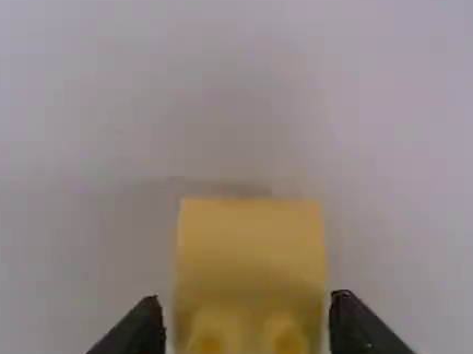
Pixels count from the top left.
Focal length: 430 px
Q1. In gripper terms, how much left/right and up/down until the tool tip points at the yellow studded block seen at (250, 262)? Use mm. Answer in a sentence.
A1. Move 0 millimetres to the right and 20 millimetres up.

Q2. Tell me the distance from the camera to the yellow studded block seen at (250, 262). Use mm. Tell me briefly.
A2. About 81 millimetres.

